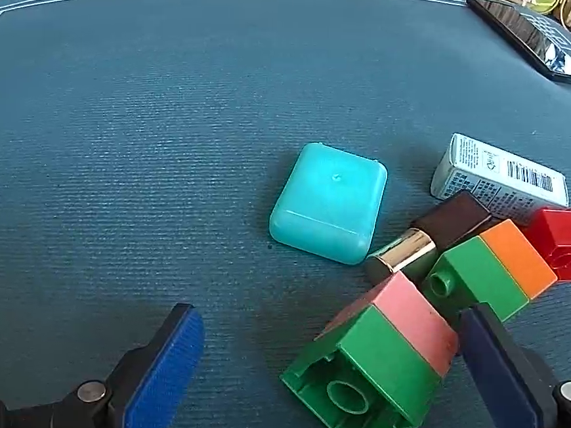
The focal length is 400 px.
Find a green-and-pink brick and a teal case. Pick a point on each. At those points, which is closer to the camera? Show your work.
Green-and-pink brick: at (382, 362), depth ~ 9.9 cm
Teal case: at (329, 201), depth ~ 15.6 cm
Compare the depths: 9.9 < 15.6
Answer: green-and-pink brick
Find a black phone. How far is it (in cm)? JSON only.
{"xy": [533, 41], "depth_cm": 35.7}
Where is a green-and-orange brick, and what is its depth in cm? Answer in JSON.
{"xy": [493, 270], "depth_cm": 12.9}
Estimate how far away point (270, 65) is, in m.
0.24
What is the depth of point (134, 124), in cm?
18.9
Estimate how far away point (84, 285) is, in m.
0.13
